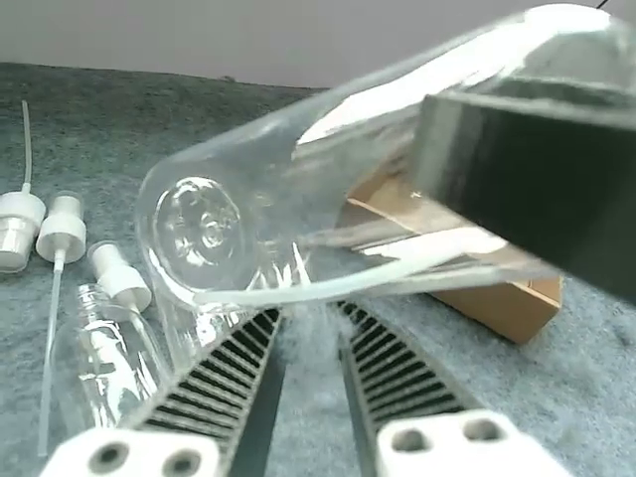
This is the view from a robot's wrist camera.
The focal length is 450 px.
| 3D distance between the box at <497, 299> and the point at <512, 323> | 2.0 cm. |
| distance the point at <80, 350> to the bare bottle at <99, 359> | 1.0 cm. |
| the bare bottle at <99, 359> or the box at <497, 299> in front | The bare bottle. |
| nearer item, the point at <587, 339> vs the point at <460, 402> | The point at <460, 402>. |
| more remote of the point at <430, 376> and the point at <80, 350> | The point at <80, 350>. |
